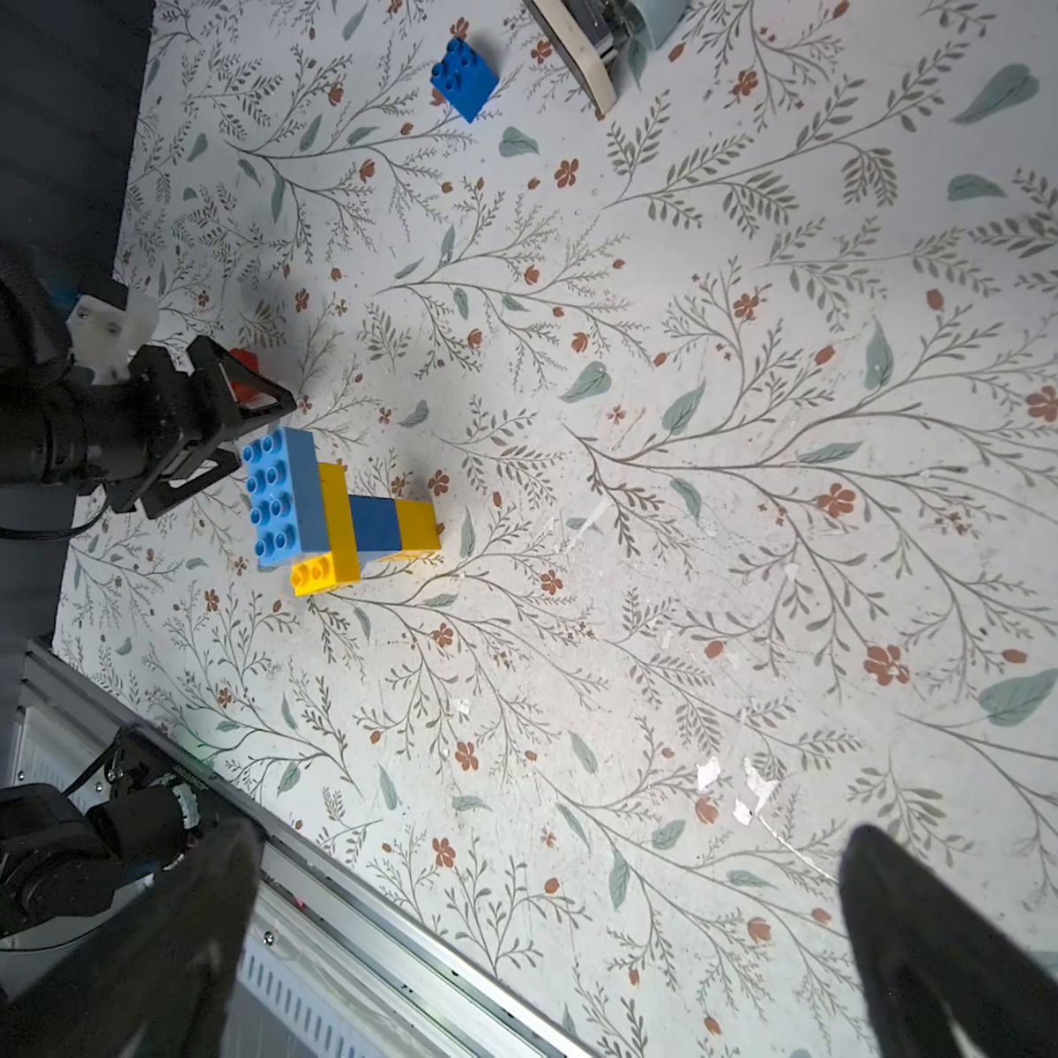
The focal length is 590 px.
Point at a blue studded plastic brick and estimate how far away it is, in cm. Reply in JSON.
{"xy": [282, 468], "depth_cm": 30.6}
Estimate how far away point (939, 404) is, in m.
0.276
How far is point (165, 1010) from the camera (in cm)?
7.8
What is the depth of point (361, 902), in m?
0.421
